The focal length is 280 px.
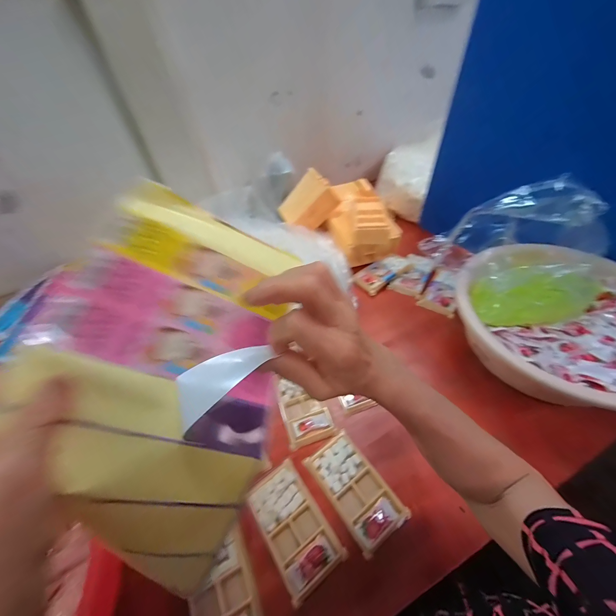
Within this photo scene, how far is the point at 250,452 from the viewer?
0.742ft

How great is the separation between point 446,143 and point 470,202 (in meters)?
0.14

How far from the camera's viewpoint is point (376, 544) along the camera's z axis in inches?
13.75

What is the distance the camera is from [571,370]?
421 millimetres

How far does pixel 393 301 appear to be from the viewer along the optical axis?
0.64 meters

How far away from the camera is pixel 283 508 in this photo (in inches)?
15.03

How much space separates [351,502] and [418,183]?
752 millimetres

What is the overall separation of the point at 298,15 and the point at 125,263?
817 mm

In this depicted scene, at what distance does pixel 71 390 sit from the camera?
0.17 metres

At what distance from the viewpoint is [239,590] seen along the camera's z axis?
335mm

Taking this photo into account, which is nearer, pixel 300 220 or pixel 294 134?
pixel 300 220

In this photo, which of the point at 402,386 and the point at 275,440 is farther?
the point at 275,440

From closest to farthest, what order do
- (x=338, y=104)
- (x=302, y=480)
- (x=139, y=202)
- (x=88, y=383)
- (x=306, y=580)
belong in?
(x=88, y=383), (x=139, y=202), (x=306, y=580), (x=302, y=480), (x=338, y=104)

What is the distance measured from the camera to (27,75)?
576mm

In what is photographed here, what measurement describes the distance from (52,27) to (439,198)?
3.035ft

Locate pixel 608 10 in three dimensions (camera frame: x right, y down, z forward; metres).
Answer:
(0.332, -0.328, 0.309)

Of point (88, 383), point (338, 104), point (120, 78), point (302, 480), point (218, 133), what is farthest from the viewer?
point (338, 104)

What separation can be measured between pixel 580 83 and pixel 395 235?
0.34m

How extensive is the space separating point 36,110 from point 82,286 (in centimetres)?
70.4

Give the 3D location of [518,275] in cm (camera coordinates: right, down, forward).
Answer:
(32.3, -5.0, 43.0)

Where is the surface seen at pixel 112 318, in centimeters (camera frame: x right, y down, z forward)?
(-14.3, 0.8, 20.6)

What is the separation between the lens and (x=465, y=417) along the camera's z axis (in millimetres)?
291

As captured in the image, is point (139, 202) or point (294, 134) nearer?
point (139, 202)
